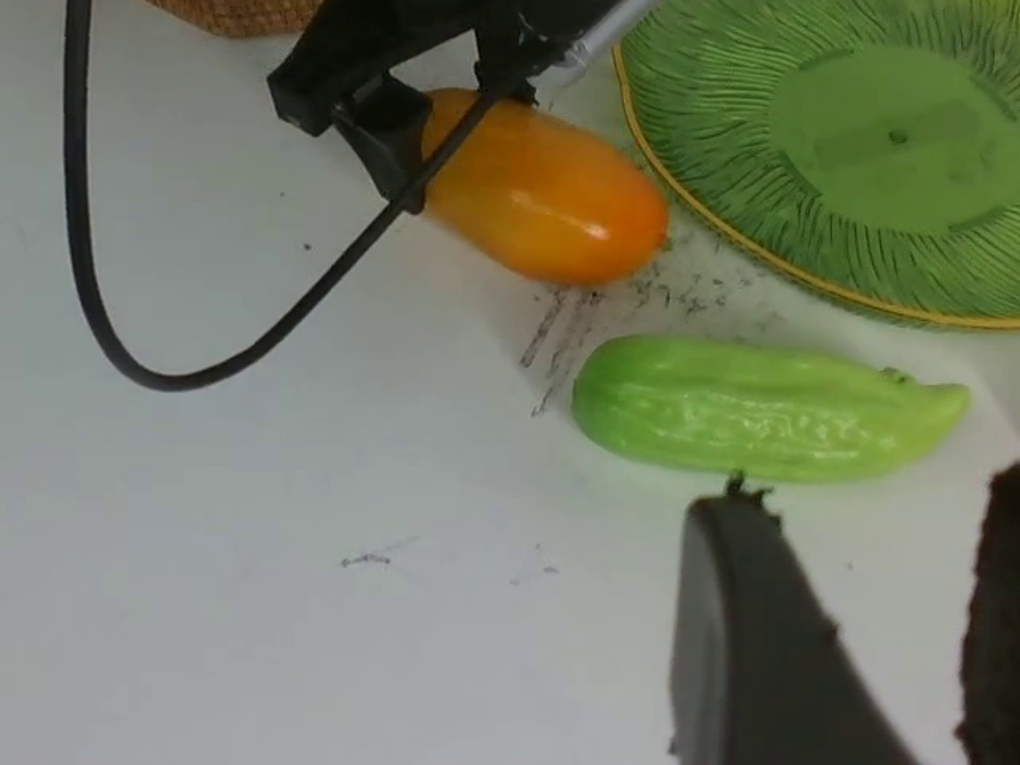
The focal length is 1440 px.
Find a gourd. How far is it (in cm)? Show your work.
Position in the image: (758, 406)
Opposite edges: (573, 386), (944, 439)
Apparent size = √((944 − 573)² + (439 − 386)²) = 375 px
Physical size ≈ 12.4 cm
Depth = focal length × physical size ÷ apparent size = 1440 × 12.4 ÷ 375 = 47.6 cm
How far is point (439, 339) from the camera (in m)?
0.558
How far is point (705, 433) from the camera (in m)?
0.489
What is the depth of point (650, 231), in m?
0.524
